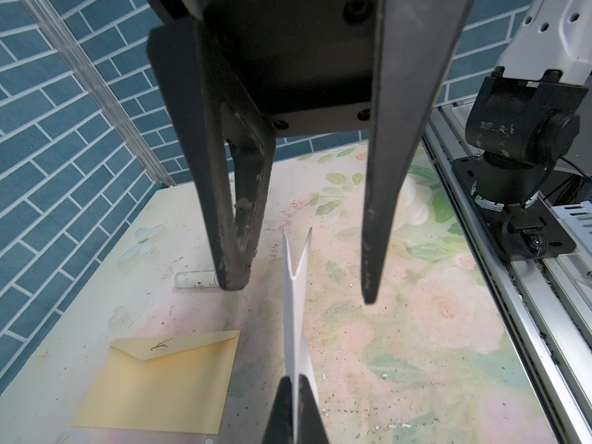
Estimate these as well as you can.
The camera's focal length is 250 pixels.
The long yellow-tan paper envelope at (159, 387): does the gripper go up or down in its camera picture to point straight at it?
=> down
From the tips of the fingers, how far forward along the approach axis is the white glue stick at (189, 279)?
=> approximately 28.2 centimetres
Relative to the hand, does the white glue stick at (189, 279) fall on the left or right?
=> left
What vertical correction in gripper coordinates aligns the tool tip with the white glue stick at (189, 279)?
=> down by 14.7 centimetres
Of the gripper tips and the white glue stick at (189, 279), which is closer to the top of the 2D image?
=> the white glue stick at (189, 279)
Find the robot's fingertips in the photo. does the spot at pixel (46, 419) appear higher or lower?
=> lower
